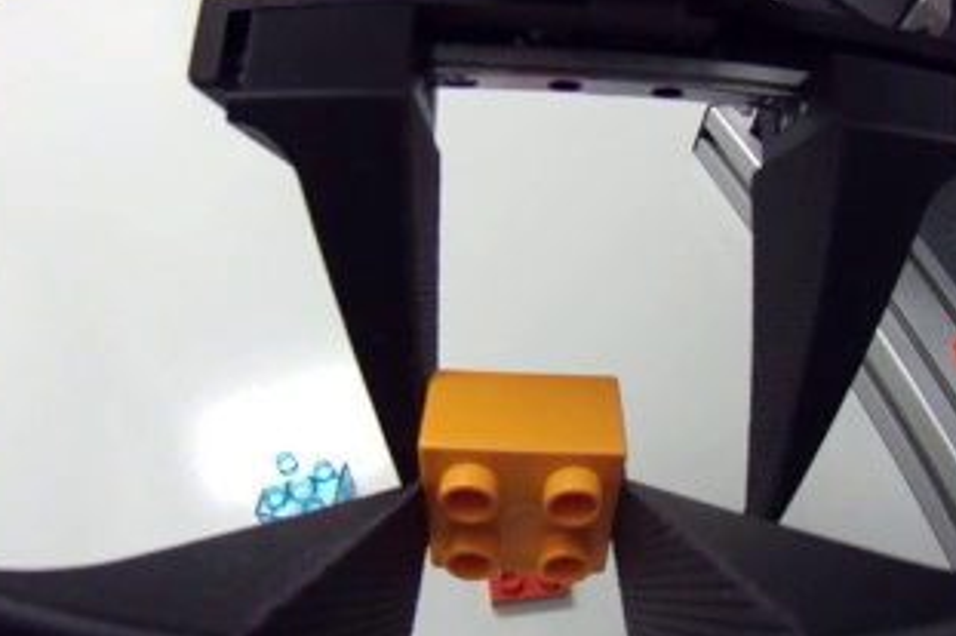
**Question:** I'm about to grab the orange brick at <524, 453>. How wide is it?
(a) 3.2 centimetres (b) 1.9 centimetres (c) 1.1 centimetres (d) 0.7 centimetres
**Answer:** (a)

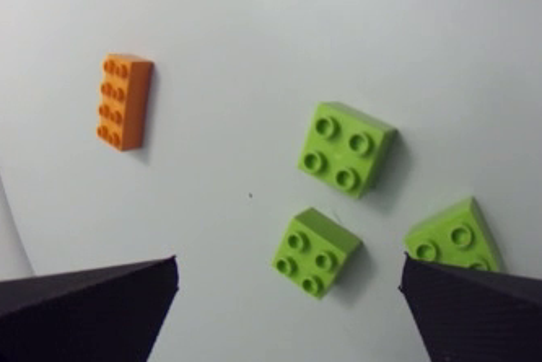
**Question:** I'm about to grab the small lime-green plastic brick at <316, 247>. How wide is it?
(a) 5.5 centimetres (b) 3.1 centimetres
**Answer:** (b)

